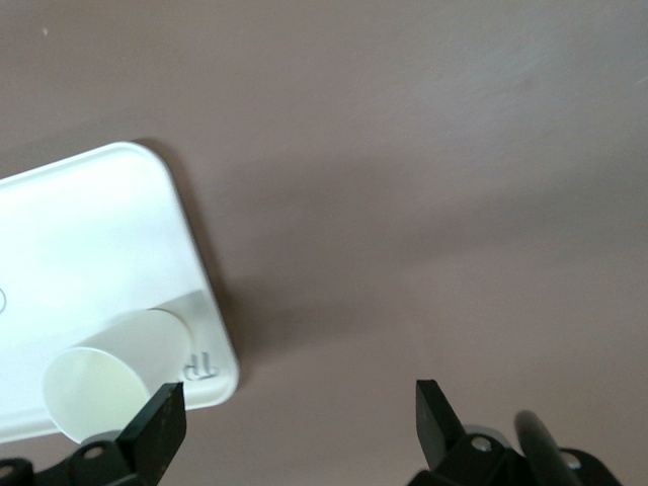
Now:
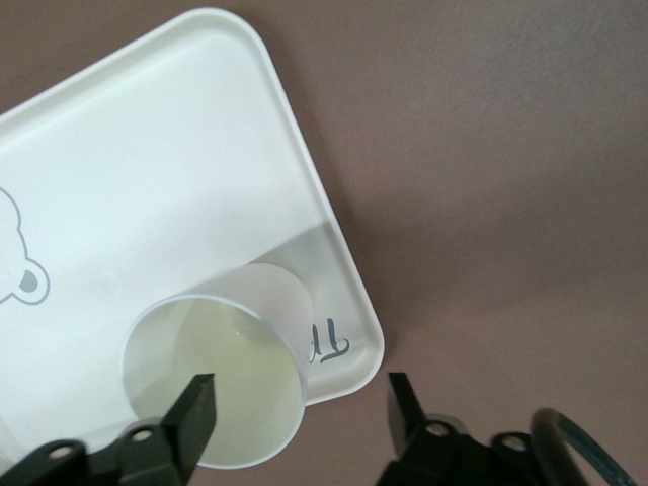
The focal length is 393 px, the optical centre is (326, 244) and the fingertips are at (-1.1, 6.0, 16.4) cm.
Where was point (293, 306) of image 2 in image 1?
[169, 347]
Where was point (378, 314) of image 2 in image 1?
[237, 354]
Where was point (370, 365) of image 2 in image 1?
[225, 388]
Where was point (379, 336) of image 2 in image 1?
[233, 370]
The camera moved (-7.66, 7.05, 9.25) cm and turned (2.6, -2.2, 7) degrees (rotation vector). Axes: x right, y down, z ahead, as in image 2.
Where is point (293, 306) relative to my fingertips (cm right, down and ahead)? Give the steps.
In image 1: (169, 347)
Lens distortion: small
Corrected for the turn = (169, 347) rotated by (-2.6, 2.2, -7) degrees = (199, 382)
Parallax in x = 199 - 293 = -94 px
Pixels from centre = 199 - 326 = -127 px
Depth = (focal length × move right - pixels from centre × move ahead) / parallax = (393 × (-7.66) - (-127) × 9.25) / (-94) = (-3010.38 - (-1174.75)) / (-94) = -1835.63 / (-94) = 19.5 cm
Right of the camera = (x - centre x) × depth / focal length = (293 - 326) × 19.5 / 393 = -1.6 cm
Down from the camera = (y - centre y) × depth / focal length = (306 - 244) × 19.5 / 393 = 3.1 cm
Offset = (right, down, depth) - fingertips = (-1.6, 3.1, 19.5) - (-1.1, 6.0, 16.4) = (-0.5, -2.9, 3.1) cm
Between the fingers? no
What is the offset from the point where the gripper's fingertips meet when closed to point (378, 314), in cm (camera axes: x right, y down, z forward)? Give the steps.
In image 1: (237, 354)
Lens distortion: small
Corrected for the turn = (237, 354) rotated by (-2.6, 2.2, -7) degrees = (267, 382)
Parallax in x = 267 - 378 = -111 px
Pixels from centre = 267 - 326 = -59 px
Depth = (focal length × move right - pixels from centre × move ahead) / parallax = (393 × (-7.66) - (-59) × 9.25) / (-111) = (-3010.38 - (-545.75)) / (-111) = -2464.63 / (-111) = 22.2 cm
Right of the camera = (x - centre x) × depth / focal length = (378 - 326) × 22.2 / 393 = 2.9 cm
Down from the camera = (y - centre y) × depth / focal length = (314 - 244) × 22.2 / 393 = 4.0 cm
Offset = (right, down, depth) - fingertips = (2.9, 4.0, 22.2) - (-1.1, 6.0, 16.4) = (4.0, -2.0, 5.8) cm
Between the fingers? no
